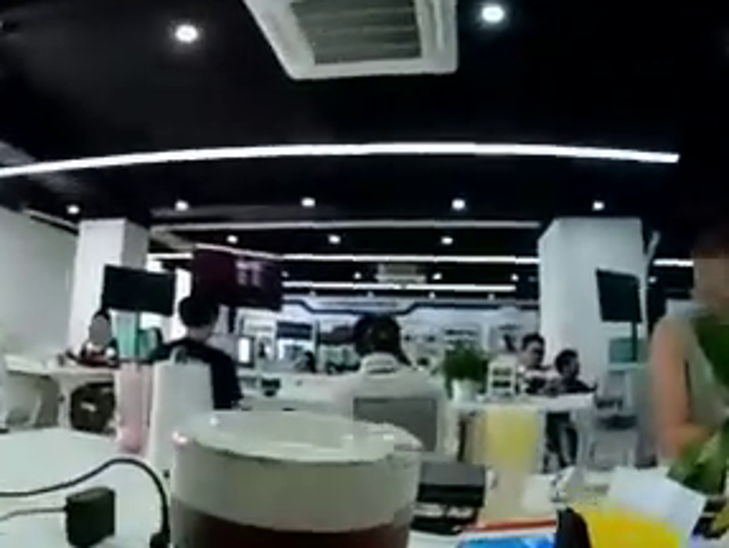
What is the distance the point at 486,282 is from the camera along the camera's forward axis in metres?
5.730

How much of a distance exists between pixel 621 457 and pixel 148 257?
19.805ft

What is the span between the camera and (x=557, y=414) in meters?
2.946

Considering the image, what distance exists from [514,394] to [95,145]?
4.228m

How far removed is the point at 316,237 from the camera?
5.783 meters

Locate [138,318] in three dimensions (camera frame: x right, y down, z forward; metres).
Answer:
(-1.867, 0.376, 4.171)

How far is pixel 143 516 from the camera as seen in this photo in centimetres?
61.9

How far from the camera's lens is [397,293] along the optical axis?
18.569 feet

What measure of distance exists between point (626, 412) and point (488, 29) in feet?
9.581

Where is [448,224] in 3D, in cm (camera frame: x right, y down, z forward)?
(92.4, -53.5, 580.7)

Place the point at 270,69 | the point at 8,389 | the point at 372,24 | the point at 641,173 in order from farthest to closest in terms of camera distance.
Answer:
the point at 641,173, the point at 270,69, the point at 8,389, the point at 372,24

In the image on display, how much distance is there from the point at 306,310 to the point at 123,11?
3.543 meters

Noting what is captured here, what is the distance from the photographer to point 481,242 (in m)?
5.839

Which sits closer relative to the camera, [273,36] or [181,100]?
[273,36]

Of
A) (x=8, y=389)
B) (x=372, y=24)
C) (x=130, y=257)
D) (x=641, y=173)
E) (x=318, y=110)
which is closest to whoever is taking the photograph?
(x=372, y=24)

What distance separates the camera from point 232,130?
4.354m

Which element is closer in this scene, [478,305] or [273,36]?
[273,36]

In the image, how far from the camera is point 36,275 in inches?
209.43

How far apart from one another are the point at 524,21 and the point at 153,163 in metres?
3.682

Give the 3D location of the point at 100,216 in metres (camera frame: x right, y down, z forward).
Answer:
(-3.286, -0.733, 6.122)

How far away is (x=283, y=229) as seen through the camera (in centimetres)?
576.4

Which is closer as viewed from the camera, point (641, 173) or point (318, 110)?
point (318, 110)

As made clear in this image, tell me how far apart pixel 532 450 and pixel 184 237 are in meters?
5.821
